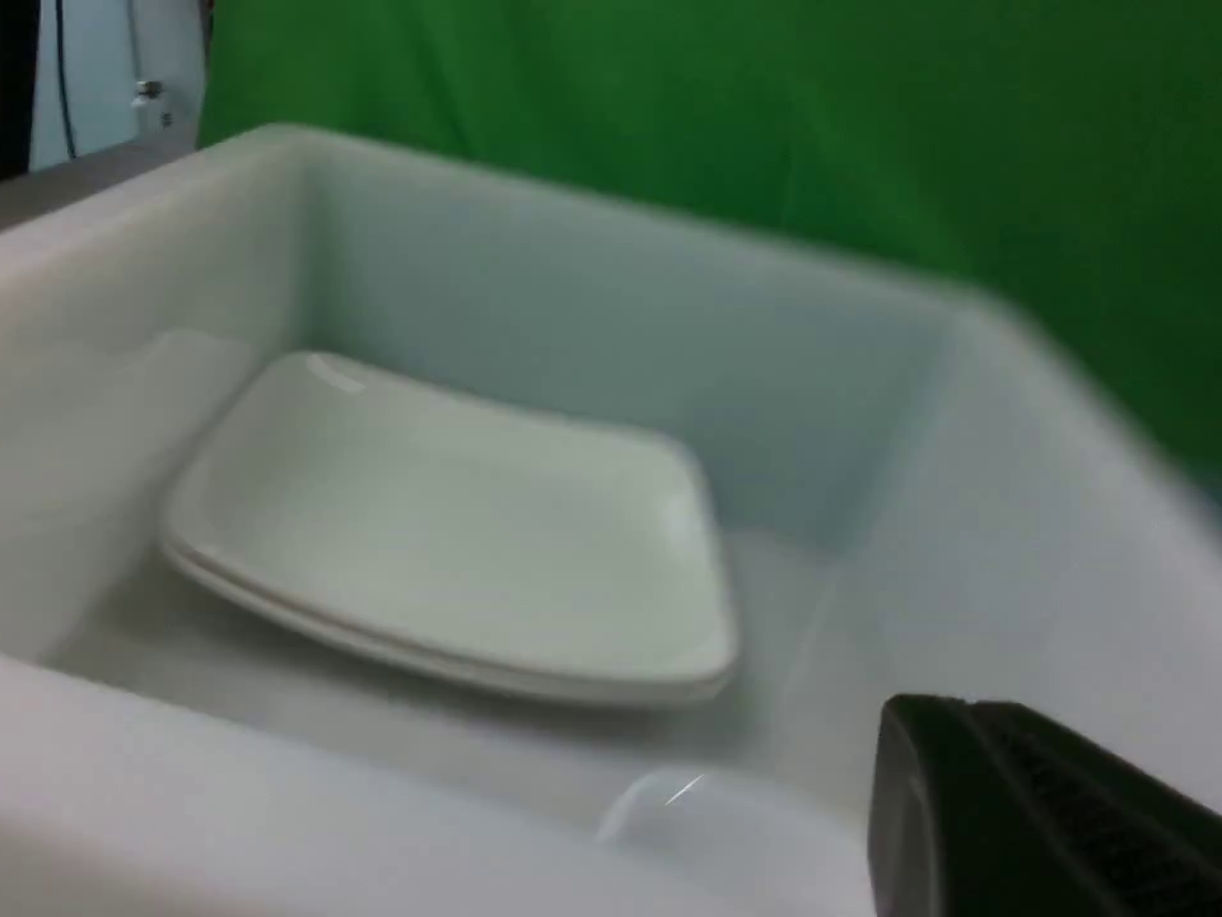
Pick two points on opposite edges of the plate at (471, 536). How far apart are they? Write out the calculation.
Real size: about 22.7 cm
Opposite edges: (188, 468), (727, 598)
Size in the image = sqrt((727 - 188)^2 + (598 - 468)^2) = 554 px
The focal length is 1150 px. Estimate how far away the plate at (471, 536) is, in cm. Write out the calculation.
Depth = focal length * real size / size in the image = 1150 * 22.7 / 554 = 47.1 cm
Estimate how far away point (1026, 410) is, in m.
0.510
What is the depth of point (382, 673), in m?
0.431
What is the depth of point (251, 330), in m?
0.543
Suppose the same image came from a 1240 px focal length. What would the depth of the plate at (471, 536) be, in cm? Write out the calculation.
Depth = focal length * real size / size in the image = 1240 * 22.7 / 554 = 50.8 cm
